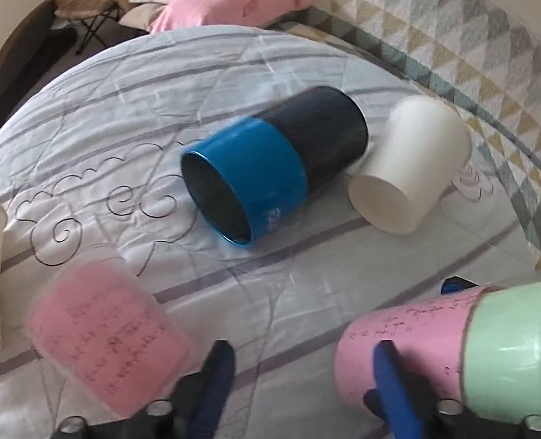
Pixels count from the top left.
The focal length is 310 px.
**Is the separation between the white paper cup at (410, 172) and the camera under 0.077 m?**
nope

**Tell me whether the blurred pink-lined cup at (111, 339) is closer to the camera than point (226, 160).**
yep

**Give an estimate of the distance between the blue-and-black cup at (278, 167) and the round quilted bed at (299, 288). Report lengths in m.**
about 0.074 m

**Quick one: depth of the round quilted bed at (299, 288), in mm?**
about 184 mm

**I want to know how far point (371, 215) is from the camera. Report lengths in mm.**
about 208 mm

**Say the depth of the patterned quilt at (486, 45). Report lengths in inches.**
about 30.7 in

